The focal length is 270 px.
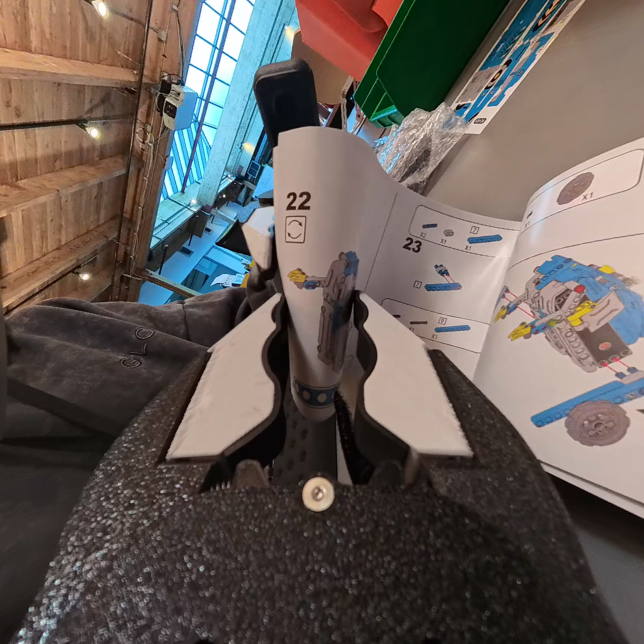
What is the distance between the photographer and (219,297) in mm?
458

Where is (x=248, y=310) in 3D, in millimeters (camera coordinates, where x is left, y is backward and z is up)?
(117, -431, 18)

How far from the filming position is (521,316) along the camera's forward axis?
0.411ft

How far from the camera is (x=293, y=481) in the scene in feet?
0.816

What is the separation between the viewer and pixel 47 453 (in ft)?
0.848

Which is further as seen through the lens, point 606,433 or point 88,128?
point 88,128

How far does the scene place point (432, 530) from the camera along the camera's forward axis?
4.7cm

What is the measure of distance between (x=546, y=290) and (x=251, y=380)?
12.9 cm

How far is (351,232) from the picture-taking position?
0.115 meters

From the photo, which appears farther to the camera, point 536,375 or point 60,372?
point 60,372

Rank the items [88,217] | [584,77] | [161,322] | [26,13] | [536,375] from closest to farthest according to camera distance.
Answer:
1. [536,375]
2. [584,77]
3. [161,322]
4. [26,13]
5. [88,217]

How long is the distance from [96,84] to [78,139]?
0.793 meters

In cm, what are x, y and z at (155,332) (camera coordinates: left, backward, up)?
(23.6, -38.3, -1.4)

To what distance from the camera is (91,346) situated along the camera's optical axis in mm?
351

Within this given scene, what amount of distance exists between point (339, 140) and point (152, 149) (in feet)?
18.556

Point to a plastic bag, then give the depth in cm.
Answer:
(418, 146), 29.2 cm

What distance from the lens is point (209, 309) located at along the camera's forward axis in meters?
0.441

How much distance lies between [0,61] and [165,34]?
7.684 ft
